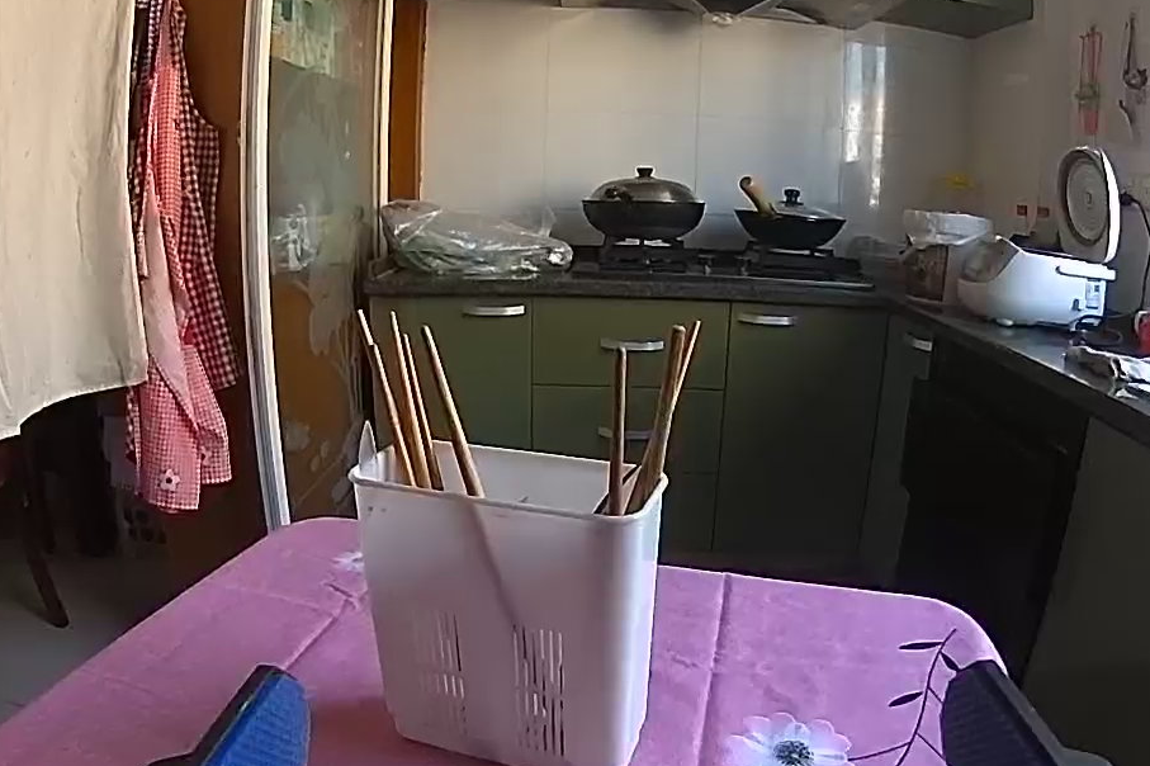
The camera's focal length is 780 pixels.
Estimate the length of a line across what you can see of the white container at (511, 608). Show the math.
True size: about 16.2 cm
Edge pixels: (483, 757), (510, 450)
Size in the image = sqrt((510 - 483)^2 + (757 - 450)^2) = 308 px
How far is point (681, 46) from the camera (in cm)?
211.0
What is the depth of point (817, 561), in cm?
207.2
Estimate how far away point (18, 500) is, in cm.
156.3
